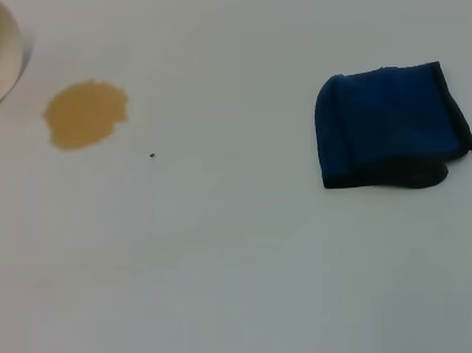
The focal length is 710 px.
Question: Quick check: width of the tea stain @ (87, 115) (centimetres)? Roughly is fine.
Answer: I'd put it at 7 cm.

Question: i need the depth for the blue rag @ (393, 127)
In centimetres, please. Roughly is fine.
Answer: I'd say 60 cm.

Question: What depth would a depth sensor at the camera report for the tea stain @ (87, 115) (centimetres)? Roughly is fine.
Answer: It's roughly 62 cm from the lens.

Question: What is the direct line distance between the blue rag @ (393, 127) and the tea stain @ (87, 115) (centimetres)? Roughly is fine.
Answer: About 26 cm, straight-line.

